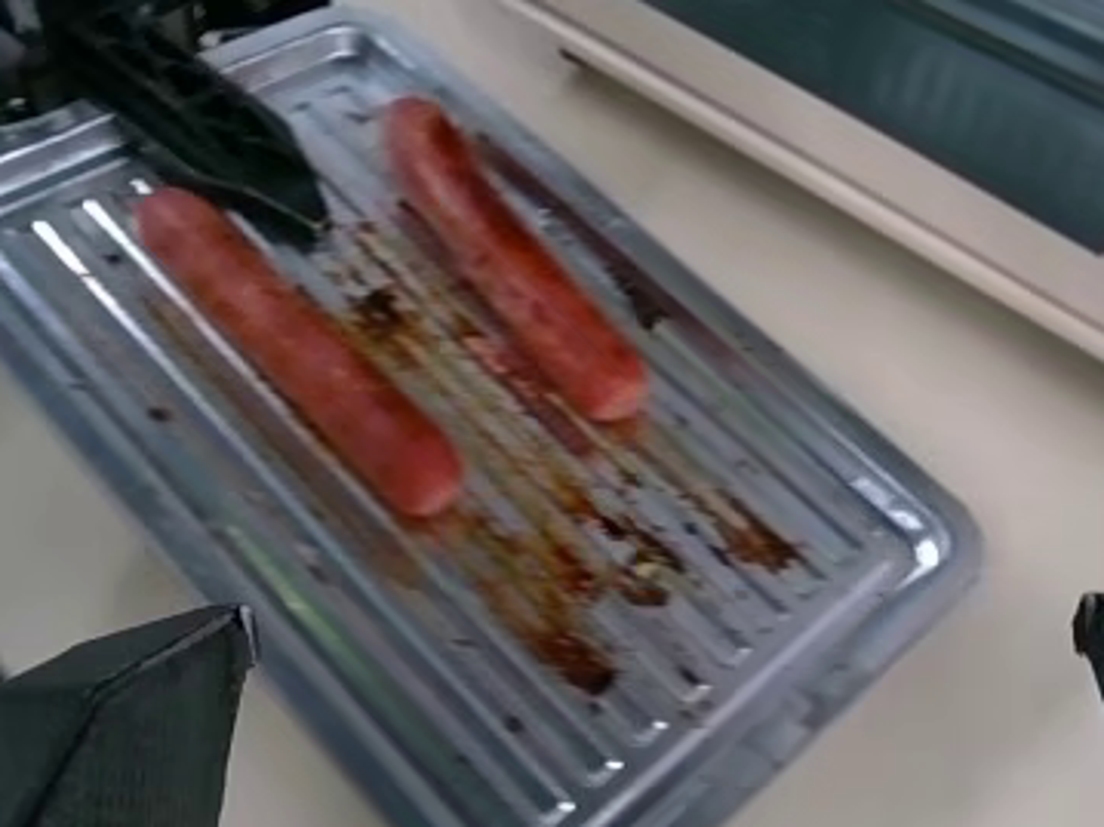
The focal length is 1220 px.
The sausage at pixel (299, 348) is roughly 2 cm across.
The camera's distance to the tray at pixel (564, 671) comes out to 25 cm.
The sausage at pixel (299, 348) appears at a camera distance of 27 cm.
